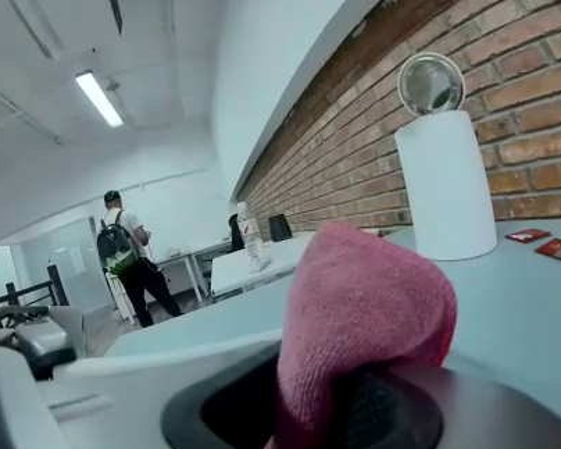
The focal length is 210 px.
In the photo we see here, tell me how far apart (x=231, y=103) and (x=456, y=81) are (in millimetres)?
1965

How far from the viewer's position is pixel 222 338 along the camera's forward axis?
0.808 ft

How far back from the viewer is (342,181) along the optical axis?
0.872 metres

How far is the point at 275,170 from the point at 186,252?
100.28 inches

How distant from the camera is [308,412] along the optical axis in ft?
0.215

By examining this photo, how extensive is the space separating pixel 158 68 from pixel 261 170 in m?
2.096

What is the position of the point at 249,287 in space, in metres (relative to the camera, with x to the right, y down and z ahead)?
(-0.089, 0.172, 0.569)

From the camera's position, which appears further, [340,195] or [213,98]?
[213,98]

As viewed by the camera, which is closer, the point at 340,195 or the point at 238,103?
the point at 340,195

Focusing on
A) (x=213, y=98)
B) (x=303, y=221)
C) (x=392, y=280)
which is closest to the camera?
(x=392, y=280)

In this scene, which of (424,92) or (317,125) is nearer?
(424,92)

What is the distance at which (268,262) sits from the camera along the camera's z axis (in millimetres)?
702

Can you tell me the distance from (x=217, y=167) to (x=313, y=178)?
3.148 metres

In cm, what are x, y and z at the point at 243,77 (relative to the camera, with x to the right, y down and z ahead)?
(-28.0, -103.8, 134.1)

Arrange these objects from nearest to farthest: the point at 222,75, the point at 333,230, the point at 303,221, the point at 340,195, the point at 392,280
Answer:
the point at 392,280 → the point at 333,230 → the point at 340,195 → the point at 303,221 → the point at 222,75

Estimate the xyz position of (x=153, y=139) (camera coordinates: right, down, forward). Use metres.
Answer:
(-2.387, -1.586, 3.585)

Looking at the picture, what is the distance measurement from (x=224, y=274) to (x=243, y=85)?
4.443 feet

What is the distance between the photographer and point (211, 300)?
289.5 centimetres

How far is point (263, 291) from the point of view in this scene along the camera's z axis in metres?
0.393

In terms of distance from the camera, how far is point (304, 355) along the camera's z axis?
0.225ft

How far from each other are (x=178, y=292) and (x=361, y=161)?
11.708 ft

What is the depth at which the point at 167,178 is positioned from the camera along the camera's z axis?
361.0cm

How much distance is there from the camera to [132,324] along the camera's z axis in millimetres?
2599
